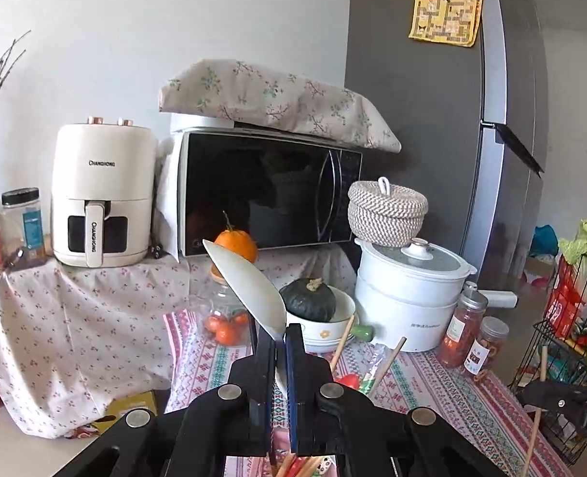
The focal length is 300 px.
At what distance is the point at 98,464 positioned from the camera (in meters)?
0.04

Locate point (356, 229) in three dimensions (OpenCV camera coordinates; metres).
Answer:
(0.130, -0.020, 0.605)

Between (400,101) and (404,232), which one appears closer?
(404,232)

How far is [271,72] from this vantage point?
0.54 metres

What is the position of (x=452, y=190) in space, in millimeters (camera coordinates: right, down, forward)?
(436, -136, 726)

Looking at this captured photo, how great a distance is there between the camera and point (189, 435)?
57mm

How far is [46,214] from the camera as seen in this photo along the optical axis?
0.59 m

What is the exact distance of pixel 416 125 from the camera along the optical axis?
0.80 m

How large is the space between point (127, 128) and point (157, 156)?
17.2cm

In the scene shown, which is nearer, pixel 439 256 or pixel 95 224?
pixel 95 224

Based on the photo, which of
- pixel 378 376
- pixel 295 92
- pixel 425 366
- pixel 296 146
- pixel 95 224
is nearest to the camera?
pixel 378 376

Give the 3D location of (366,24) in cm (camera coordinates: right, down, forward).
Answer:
(28.1, -81.1, 87.9)

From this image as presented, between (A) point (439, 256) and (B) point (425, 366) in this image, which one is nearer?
(B) point (425, 366)

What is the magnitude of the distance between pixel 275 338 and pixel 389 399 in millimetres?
404

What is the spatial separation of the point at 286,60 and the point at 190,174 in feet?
2.10

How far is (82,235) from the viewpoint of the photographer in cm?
47.8

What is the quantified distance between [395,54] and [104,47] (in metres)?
0.89

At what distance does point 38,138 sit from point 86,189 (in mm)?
350

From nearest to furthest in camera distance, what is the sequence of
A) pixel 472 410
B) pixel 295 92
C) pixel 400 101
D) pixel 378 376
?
pixel 378 376 → pixel 472 410 → pixel 295 92 → pixel 400 101

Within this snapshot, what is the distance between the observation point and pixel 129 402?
52.3 centimetres

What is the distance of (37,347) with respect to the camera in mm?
416

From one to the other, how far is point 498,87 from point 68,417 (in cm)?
127.0

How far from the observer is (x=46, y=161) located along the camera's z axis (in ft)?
1.89
